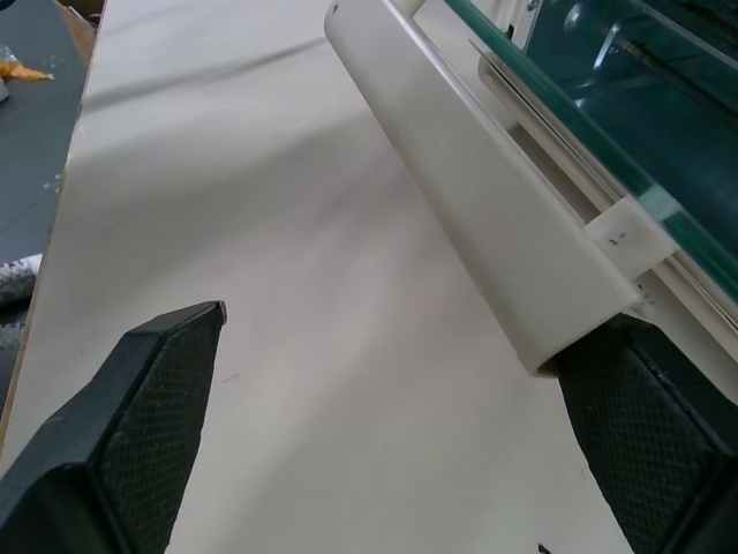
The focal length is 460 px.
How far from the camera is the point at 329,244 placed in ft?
0.709

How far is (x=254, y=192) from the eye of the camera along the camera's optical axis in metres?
0.234

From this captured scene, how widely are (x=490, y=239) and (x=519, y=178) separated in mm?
13

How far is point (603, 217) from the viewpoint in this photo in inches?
3.24

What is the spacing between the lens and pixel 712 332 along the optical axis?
0.527 ft

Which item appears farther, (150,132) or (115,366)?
(150,132)

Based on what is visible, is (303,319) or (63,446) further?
(303,319)

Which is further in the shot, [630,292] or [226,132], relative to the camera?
[226,132]

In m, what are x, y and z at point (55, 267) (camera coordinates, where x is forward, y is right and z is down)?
(0.201, -0.137, -0.004)

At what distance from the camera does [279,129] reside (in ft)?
0.869

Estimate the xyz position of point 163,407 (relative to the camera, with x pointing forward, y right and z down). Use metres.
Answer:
(0.069, -0.030, 0.020)

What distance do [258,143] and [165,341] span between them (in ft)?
0.673

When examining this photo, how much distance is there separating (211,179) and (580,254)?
205 millimetres

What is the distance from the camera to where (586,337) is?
3.22 inches

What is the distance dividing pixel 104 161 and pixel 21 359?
0.375 feet

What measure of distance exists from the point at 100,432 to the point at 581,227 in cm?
7.9

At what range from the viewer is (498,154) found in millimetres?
91

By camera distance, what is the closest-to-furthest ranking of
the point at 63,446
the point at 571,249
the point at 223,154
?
the point at 63,446
the point at 571,249
the point at 223,154

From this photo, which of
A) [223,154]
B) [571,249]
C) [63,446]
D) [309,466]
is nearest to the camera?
[63,446]

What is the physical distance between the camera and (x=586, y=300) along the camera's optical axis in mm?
75

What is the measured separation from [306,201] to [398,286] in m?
0.069

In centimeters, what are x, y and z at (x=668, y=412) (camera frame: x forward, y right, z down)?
(6.2, 4.2, 1.9)

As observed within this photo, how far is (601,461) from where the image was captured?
3.00 inches
